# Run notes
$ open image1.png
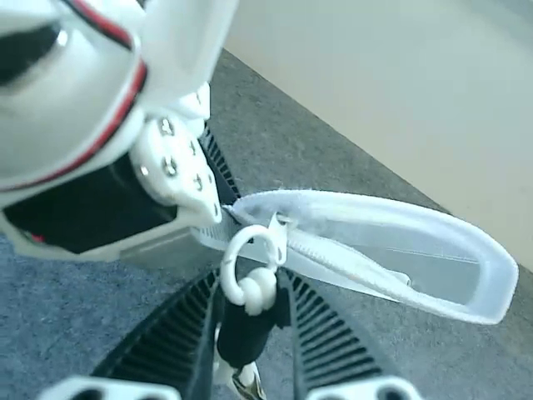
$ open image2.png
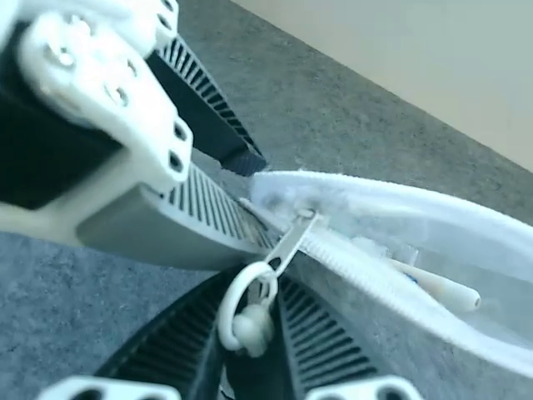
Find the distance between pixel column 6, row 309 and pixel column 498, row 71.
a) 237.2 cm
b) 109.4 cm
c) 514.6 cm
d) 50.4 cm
d
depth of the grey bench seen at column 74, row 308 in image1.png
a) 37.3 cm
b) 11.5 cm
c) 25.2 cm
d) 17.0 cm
c
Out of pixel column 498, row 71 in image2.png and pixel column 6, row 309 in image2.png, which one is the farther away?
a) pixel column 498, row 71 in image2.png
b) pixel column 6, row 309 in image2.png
a
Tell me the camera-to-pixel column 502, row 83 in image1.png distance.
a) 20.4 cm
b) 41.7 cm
b
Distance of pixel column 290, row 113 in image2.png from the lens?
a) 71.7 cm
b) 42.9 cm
b
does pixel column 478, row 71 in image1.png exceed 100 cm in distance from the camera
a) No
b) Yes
a
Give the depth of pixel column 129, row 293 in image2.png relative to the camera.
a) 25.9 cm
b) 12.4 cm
a
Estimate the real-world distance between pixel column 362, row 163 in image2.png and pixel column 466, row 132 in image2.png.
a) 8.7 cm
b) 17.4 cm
b
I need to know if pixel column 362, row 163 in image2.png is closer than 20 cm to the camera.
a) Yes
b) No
b
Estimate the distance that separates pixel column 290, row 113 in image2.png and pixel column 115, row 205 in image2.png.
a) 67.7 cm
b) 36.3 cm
b
